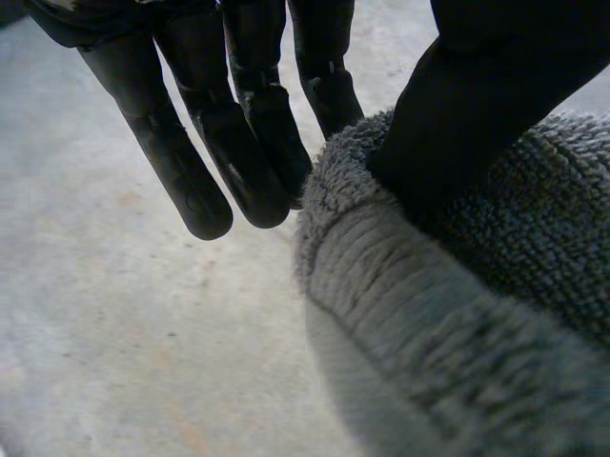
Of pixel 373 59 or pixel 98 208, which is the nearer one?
pixel 98 208

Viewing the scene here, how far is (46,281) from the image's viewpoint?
71.2cm

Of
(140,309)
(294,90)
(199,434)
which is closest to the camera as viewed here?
(199,434)

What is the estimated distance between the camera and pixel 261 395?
603 millimetres

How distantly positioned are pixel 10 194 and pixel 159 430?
0.61 meters

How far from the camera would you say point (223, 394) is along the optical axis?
606 mm

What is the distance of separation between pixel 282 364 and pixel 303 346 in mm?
46

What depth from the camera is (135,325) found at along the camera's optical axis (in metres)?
0.67

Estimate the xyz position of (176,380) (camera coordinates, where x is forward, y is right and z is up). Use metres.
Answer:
(0.620, -0.215, -0.248)

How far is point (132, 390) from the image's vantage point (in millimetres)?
617

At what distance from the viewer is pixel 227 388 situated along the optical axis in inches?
24.03

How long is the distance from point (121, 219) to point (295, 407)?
502 mm

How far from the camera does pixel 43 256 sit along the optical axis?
2.413 ft

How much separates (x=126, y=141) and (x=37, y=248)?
0.29m

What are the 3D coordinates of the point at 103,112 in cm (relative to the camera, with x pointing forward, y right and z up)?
(89.2, -48.7, 28.6)

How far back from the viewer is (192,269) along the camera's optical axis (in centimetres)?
70.5

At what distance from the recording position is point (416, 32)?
948 mm

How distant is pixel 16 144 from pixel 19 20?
0.47 m

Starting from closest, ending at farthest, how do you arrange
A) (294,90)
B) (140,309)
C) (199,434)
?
(199,434) → (140,309) → (294,90)

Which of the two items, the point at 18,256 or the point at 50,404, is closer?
the point at 50,404

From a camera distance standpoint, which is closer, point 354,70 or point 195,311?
point 195,311

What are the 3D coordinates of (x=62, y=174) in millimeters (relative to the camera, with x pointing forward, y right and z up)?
(820, -538, 126)

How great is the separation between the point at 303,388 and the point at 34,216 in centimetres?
65.6
